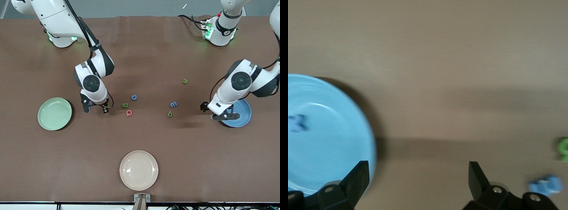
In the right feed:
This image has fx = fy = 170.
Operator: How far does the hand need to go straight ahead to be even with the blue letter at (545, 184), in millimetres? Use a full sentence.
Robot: The approach-axis offset between the TCP and the blue letter at (545, 184) is 67 mm.
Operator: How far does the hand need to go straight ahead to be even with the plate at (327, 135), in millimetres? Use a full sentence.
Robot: The approach-axis offset between the TCP and the plate at (327, 135) is 79 mm.
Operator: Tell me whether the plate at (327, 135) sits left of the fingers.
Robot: yes
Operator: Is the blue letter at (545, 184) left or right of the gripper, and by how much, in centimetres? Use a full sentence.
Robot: I need to move sideways to line up with the blue letter at (545, 184), and the move is 17.3 cm right.
